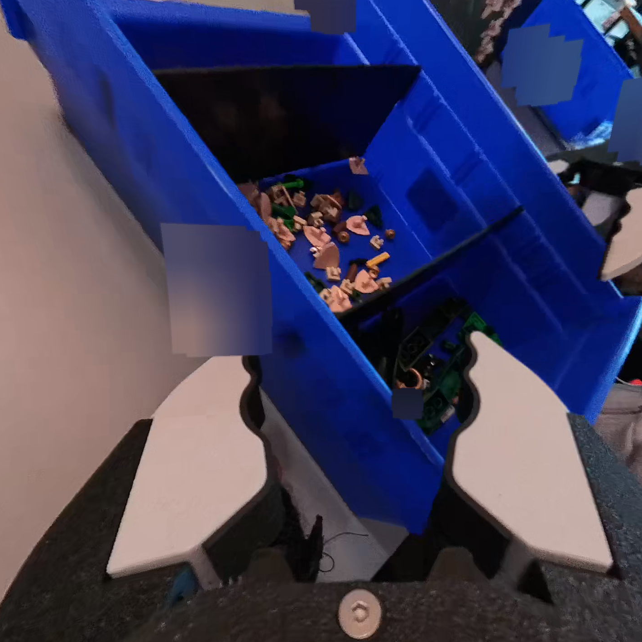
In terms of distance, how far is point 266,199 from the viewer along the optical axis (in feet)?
0.79

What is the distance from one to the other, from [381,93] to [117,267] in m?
0.20

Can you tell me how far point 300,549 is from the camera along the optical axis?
164 mm

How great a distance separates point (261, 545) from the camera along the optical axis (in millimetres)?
71

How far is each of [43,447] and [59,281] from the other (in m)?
0.07

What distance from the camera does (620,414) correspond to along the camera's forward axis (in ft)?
0.99

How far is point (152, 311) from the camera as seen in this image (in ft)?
0.64

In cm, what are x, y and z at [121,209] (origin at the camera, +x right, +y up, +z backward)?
(-10.2, 5.5, -21.3)

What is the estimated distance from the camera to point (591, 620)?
0.04 metres

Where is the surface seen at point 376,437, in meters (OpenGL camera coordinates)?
(0.021, -0.042, -0.125)

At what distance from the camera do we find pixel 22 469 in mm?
144

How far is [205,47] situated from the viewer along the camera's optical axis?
0.24 meters

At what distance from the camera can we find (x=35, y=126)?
0.22 meters

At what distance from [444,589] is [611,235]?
25.0 cm

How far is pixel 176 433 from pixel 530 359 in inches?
9.40

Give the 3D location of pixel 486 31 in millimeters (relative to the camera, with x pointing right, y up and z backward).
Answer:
(210, 354, -475)
